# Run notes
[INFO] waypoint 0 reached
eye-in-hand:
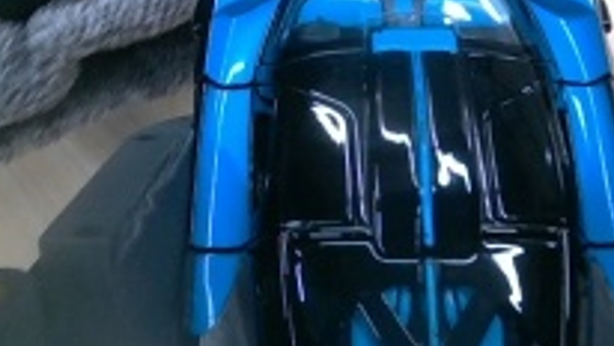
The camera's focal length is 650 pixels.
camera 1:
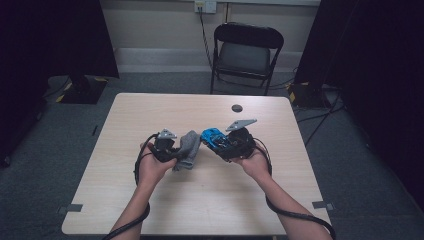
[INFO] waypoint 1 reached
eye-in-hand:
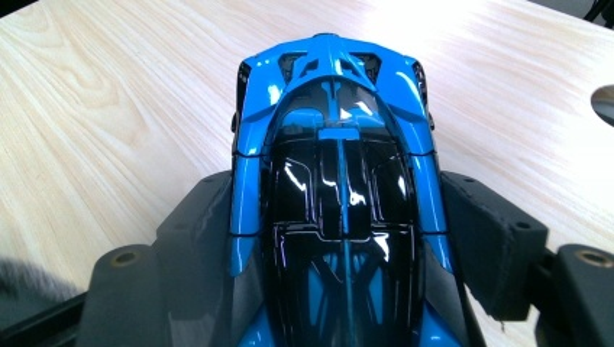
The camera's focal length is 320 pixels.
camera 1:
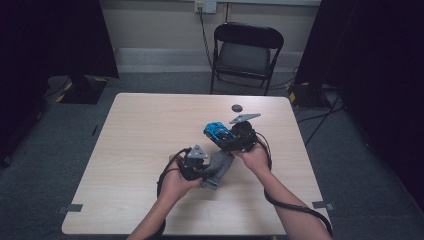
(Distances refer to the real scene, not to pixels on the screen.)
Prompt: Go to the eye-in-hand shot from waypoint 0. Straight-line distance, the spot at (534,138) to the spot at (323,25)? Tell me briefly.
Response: 0.031 m

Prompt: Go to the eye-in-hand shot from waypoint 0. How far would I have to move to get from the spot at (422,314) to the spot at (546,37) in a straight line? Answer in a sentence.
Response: I'd say 0.041 m.

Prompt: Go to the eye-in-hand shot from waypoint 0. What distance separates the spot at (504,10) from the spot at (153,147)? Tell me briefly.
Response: Somewhere around 0.050 m.

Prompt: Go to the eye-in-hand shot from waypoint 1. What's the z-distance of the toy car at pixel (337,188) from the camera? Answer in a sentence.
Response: Its depth is about 0.078 m.

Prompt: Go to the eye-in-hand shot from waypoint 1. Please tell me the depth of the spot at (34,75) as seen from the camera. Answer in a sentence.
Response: Its depth is about 0.302 m.

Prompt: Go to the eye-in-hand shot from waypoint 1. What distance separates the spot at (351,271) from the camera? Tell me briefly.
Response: Around 0.073 m.

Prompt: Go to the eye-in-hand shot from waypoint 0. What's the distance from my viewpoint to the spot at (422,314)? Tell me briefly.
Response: Around 0.074 m.

